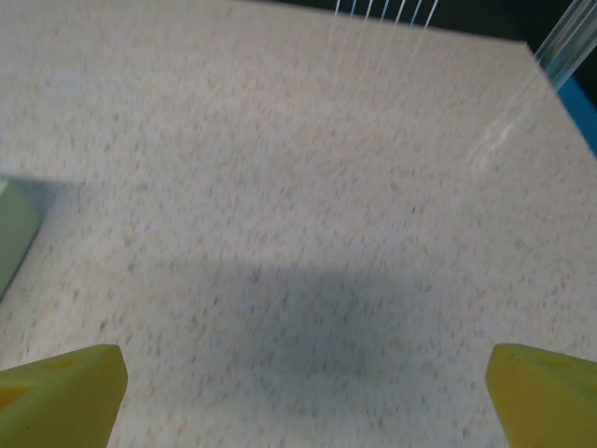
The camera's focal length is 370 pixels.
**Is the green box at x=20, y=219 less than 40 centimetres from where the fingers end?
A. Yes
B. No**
A

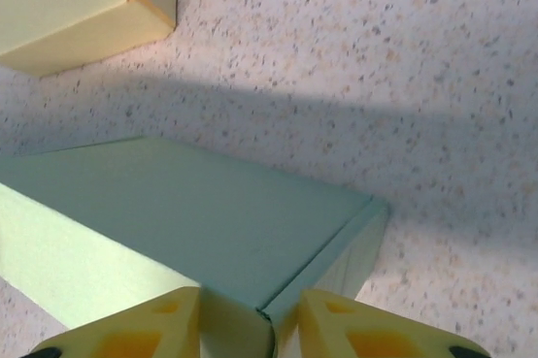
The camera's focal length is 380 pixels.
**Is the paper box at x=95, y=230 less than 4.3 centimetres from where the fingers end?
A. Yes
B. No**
B

